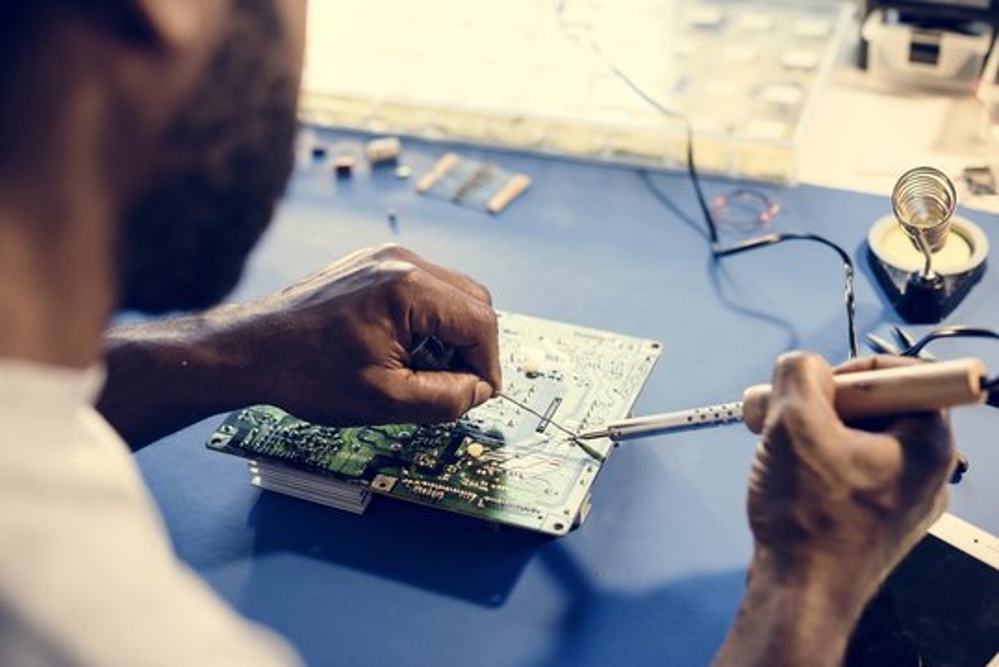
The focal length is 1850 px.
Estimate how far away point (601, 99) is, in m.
1.329
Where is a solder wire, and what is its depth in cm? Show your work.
Pixel: (558, 427)
Endpoints: (501, 393), (605, 460)
Apparent span = sqrt((605 - 501)^2 + (460 - 393)^2) = 124 px
Real span: about 6.9 cm
Distance = focal length * real span / apparent span = 1850 * 6.9 / 124 = 102.9 cm
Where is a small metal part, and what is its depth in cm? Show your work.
Pixel: (670, 423)
Endpoints: (577, 436), (742, 410)
Apparent span = sqrt((742 - 577)^2 + (436 - 410)^2) = 167 px
Real span: about 9.1 cm
Distance = focal length * real span / apparent span = 1850 * 9.1 / 167 = 100.8 cm
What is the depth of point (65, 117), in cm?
72.1
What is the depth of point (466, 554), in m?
1.020
